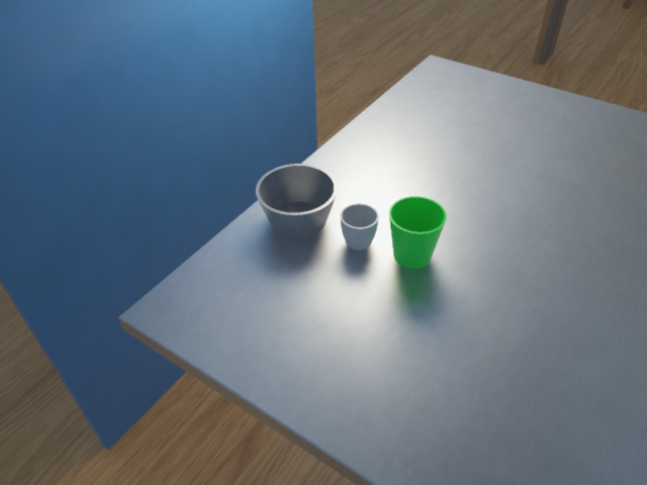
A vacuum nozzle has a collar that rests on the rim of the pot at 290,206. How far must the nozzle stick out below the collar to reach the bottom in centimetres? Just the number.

5.8

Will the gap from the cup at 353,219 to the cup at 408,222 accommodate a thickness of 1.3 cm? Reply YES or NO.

YES

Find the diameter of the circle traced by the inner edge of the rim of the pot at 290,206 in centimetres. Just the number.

11.0

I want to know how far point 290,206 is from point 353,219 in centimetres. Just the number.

11.2

